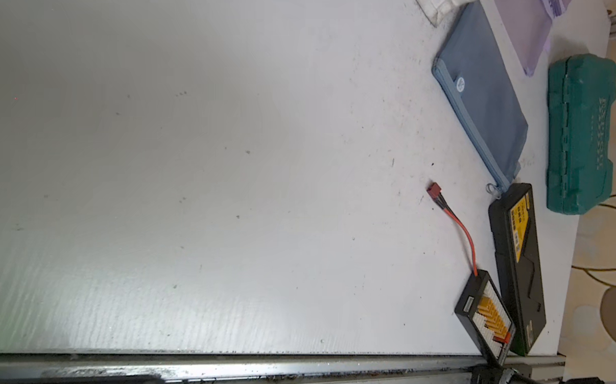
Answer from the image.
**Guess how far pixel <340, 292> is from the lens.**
approximately 12.2 inches

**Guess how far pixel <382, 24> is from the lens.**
approximately 13.0 inches

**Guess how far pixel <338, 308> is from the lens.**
approximately 12.2 inches

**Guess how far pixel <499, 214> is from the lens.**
approximately 17.6 inches

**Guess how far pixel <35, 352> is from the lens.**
approximately 7.6 inches

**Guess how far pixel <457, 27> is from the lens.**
approximately 15.2 inches

